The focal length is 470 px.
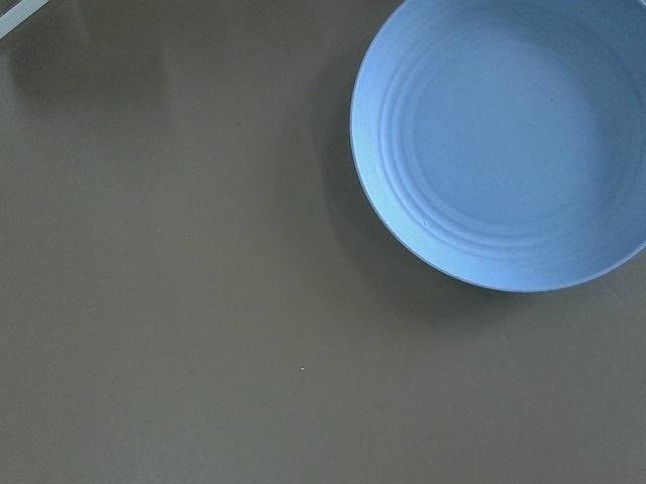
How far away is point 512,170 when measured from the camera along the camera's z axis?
334mm

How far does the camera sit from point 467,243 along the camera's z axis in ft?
1.087

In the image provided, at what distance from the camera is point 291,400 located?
1.117 feet

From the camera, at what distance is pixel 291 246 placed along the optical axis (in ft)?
1.133

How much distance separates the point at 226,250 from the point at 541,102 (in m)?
0.251

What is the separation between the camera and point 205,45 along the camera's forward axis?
0.356 m

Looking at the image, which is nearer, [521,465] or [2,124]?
[521,465]

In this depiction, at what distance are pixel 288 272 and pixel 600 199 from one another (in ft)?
0.741

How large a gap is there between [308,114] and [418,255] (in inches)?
5.23

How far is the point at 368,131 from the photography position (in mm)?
329

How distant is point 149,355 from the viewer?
350 millimetres

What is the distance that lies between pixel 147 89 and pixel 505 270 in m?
0.294

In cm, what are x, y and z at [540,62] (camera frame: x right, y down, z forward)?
(15.5, -13.1, 33.5)

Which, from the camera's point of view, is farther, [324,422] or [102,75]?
[102,75]

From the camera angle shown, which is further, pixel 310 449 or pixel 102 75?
pixel 102 75

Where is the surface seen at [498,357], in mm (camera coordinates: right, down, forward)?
(123, 80, 331)

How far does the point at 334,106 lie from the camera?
1.141 ft

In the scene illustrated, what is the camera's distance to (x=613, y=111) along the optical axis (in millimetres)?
329

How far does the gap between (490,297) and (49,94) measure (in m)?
0.367

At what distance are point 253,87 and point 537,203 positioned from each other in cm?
22.3

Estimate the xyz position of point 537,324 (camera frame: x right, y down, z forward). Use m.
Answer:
(0.151, 0.056, 0.331)
